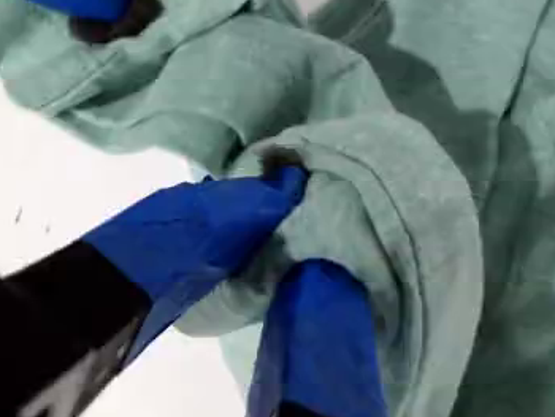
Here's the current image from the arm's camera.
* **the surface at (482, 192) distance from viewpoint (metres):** 0.240
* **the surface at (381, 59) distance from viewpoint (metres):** 0.270
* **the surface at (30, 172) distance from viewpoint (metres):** 0.358
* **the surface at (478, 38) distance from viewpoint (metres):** 0.254
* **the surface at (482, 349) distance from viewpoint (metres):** 0.223
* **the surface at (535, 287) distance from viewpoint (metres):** 0.225
